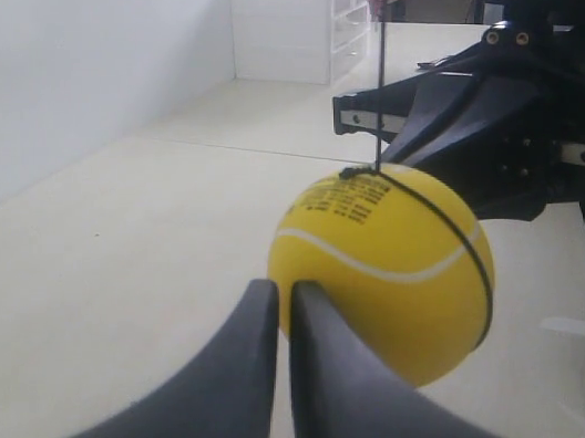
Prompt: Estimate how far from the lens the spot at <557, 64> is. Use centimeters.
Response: The depth is 24.0 cm.

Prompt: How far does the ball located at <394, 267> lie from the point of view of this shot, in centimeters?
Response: Close to 13.0 cm.

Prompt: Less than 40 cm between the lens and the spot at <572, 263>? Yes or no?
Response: No

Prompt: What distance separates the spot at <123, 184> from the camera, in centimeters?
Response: The camera is 74.4 cm from the spot at <123, 184>.

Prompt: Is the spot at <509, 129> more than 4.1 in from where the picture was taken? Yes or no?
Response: Yes

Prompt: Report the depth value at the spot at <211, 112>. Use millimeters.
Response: Roughly 999 mm from the viewpoint.

